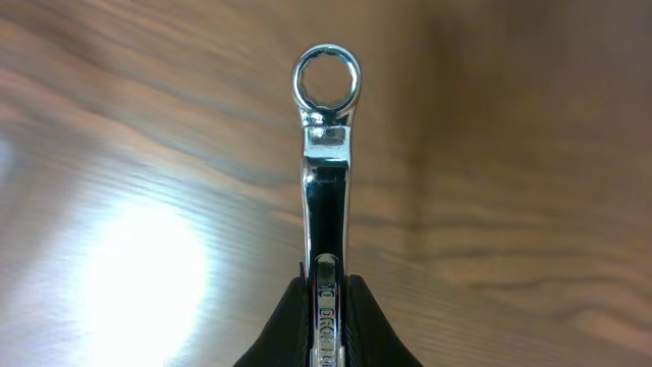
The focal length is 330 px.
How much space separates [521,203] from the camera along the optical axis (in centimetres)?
21.7

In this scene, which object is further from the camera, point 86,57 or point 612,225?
point 612,225

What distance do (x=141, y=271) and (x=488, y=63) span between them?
25.4 cm

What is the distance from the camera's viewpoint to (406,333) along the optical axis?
227 millimetres

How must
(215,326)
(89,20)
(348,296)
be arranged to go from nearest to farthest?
(348,296) → (89,20) → (215,326)

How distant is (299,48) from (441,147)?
0.349 ft

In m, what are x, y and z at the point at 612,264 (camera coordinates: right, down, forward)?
(0.201, 0.057, 0.227)

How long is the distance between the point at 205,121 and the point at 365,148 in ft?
0.322

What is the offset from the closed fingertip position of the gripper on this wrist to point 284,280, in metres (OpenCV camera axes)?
(-0.025, 0.030, 0.122)

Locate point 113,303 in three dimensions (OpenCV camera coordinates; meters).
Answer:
(-0.136, 0.079, 0.213)

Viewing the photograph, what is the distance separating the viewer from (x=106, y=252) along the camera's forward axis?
0.681 ft

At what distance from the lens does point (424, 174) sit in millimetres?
210

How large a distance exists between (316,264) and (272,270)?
14.2 cm

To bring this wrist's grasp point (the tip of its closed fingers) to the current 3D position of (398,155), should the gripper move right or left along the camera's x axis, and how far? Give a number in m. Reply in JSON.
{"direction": "right", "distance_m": 0.048}

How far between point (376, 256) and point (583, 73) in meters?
0.173

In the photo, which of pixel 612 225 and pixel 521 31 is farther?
pixel 612 225

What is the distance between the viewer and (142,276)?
0.693 ft

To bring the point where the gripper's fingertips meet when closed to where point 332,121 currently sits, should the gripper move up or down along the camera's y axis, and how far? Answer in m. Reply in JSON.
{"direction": "up", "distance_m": 0.049}

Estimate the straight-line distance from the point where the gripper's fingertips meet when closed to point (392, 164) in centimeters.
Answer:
13.0

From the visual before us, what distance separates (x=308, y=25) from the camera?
0.631 ft

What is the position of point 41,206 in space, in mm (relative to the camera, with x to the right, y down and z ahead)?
(-173, 15, 201)

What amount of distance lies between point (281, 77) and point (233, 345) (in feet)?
0.582

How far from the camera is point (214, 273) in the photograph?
0.700 ft

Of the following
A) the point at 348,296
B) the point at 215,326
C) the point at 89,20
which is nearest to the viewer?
the point at 348,296

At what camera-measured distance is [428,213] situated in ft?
0.703

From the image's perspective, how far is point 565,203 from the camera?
218mm

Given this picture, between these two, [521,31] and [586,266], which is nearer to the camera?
[521,31]
